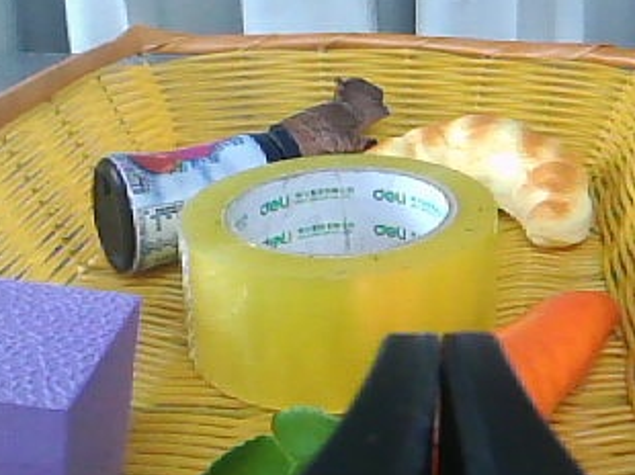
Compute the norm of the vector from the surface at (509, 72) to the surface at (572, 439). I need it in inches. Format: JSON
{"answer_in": 10.5}
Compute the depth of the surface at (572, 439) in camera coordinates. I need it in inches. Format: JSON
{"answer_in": 12.1}
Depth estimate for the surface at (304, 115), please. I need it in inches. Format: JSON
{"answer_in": 19.9}
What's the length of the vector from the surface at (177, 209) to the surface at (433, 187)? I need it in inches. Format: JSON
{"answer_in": 4.0}
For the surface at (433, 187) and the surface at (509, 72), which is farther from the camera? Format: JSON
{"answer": "surface at (509, 72)"}
